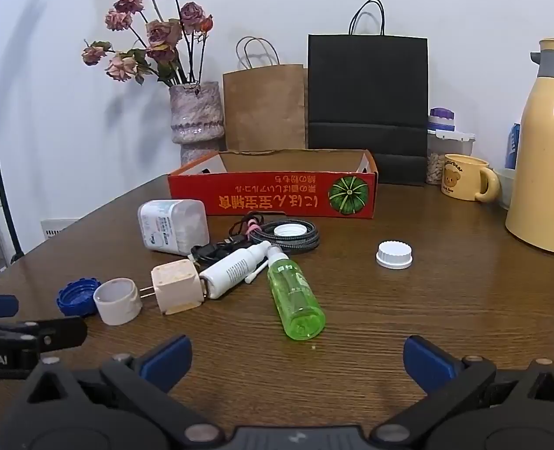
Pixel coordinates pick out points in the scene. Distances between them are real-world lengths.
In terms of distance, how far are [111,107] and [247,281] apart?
890mm

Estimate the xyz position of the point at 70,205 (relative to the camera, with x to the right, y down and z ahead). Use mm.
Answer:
(-824, -101, 1103)

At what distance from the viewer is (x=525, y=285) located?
11.06 inches

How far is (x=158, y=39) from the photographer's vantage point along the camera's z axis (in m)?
0.581

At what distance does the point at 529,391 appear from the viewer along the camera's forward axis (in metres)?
0.054

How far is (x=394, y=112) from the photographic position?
618 mm

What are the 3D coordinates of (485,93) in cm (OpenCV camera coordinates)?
(50.2, -34.3, 63.5)

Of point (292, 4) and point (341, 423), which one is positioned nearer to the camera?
point (341, 423)

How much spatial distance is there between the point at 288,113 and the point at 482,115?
0.483 meters

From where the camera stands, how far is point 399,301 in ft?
0.920

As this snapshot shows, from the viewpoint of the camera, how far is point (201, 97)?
0.713 m

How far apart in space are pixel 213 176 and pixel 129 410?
1.485ft

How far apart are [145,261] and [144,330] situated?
0.140m

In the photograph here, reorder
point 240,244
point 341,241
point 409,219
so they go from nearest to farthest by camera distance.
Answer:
point 240,244, point 341,241, point 409,219

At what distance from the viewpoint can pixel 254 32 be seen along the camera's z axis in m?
0.729

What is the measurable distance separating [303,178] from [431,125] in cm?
35.6

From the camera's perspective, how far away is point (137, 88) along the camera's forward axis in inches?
33.92

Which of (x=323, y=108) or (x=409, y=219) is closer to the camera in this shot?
(x=409, y=219)

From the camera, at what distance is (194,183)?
0.507 m

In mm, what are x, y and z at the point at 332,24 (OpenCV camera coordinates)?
(125, -496, 676)

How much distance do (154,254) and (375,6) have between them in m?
0.730

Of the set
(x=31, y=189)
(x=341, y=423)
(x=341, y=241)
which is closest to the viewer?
(x=341, y=423)

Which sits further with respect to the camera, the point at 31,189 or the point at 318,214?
the point at 31,189
